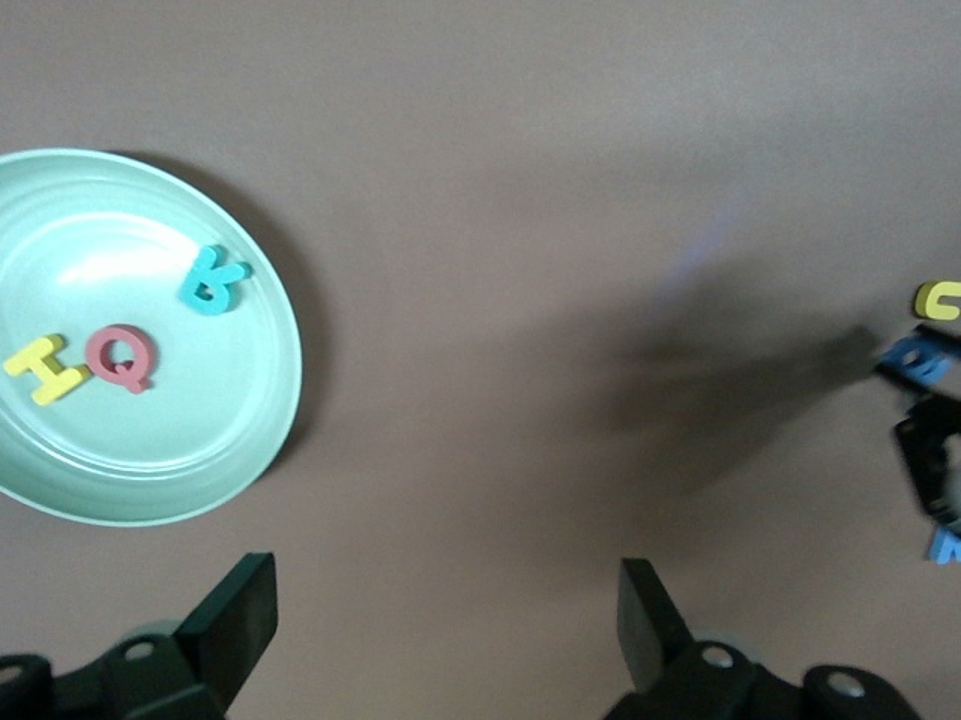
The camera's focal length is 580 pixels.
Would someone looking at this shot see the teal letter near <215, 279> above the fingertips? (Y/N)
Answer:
Y.
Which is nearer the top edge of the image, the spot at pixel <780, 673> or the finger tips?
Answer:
The finger tips are closer to the top edge than the spot at pixel <780, 673>.
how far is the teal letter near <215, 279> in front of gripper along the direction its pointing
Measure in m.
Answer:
About 0.145 m.
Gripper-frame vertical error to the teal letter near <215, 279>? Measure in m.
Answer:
Move 0.095 m up.
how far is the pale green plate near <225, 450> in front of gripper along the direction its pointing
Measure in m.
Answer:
About 0.167 m.
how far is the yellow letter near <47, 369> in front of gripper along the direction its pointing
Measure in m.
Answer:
About 0.149 m.
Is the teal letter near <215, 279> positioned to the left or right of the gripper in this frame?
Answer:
Left, judging by the image.
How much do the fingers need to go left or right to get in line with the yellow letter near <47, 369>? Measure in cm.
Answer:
Should be 22.5 cm left.
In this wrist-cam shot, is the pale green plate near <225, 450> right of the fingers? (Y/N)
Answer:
N
